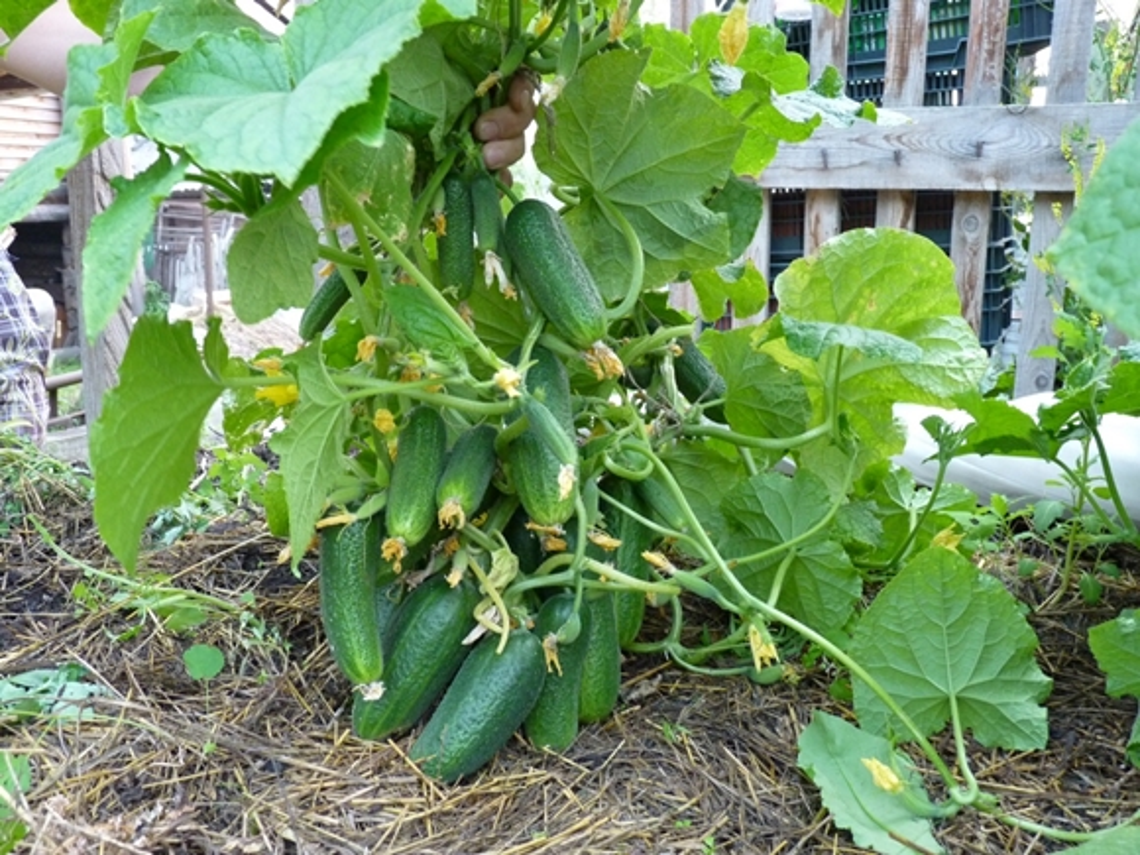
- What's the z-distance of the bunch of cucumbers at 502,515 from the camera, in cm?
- 118.8 cm
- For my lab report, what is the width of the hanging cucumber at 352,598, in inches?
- 1.4 in
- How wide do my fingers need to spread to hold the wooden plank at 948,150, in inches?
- 4.7 in
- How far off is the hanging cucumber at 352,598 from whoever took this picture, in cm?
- 114.1 cm
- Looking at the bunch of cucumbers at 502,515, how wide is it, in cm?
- 22.1 cm
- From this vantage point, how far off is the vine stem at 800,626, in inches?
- 43.4 in
